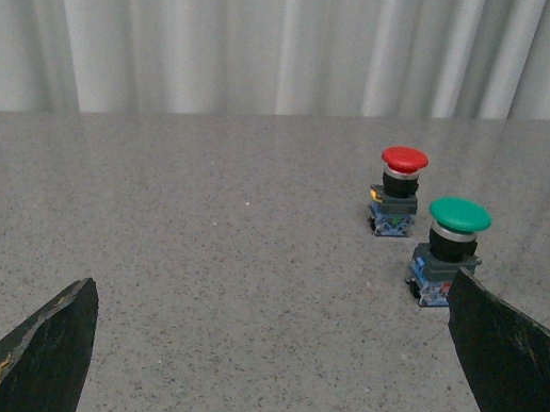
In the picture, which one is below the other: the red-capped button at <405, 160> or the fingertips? the fingertips
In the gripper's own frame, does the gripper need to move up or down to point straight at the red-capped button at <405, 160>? down
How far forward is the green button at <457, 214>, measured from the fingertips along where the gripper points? about 15.9 cm
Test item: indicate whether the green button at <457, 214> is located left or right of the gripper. right
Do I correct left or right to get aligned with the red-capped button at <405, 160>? right
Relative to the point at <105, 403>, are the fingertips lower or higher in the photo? higher
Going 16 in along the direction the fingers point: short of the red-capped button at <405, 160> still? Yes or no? no
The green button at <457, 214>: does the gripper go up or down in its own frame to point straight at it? down
